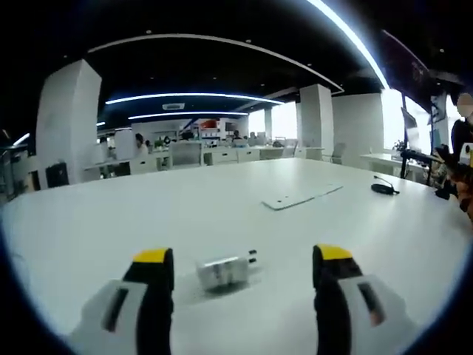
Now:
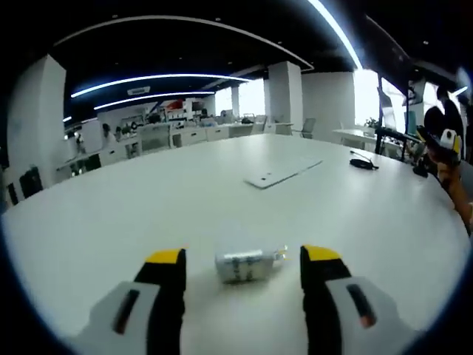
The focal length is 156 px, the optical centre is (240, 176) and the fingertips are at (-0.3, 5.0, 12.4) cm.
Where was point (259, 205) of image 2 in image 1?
[272, 226]
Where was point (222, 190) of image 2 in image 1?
[237, 208]
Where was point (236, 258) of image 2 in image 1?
[216, 264]
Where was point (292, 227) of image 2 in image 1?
[302, 247]
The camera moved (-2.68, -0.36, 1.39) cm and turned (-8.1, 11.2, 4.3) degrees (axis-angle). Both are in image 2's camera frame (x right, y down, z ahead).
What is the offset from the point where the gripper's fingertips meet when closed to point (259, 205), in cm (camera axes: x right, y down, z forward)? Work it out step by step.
In image 1: (272, 226)
Lens distortion: too large to triangulate
Depth ≈ 24.3 cm
Right of the camera = (x - centre x) * depth / focal length = (259 - 240) * 24.3 / 156 = 3.0 cm
Down from the camera = (y - centre y) * depth / focal length = (205 - 176) * 24.3 / 156 = 4.5 cm
From the fingertips = (right, down, depth) - fingertips = (3.0, 4.5, 24.3) - (-0.3, 5.0, 12.4) = (3.3, -0.5, 11.9) cm
Between the fingers? no
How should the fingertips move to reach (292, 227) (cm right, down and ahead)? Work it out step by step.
In image 1: (302, 247)
Lens distortion: too large to triangulate
Depth ≈ 18.7 cm
Right of the camera ≈ 6.8 cm
Down from the camera ≈ 6.6 cm
From the fingertips = (right, down, depth) - fingertips = (6.8, 6.6, 18.7) - (-0.3, 5.0, 12.4) = (7.1, 1.6, 6.3) cm
Between the fingers? no
